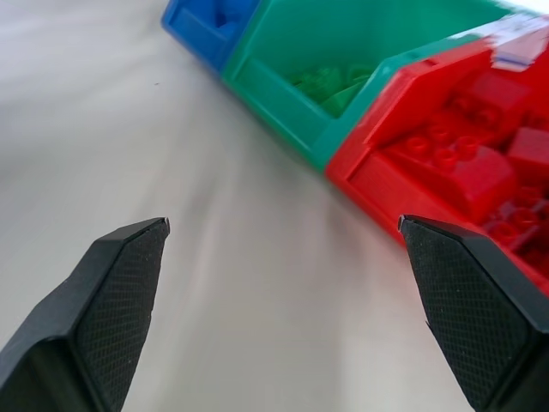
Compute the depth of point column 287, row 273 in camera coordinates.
18.1 cm from the camera.

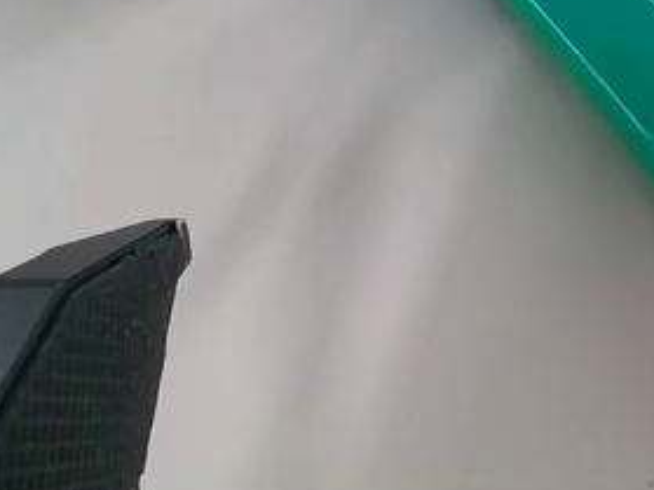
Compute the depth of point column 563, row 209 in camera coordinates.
21.2 cm from the camera.

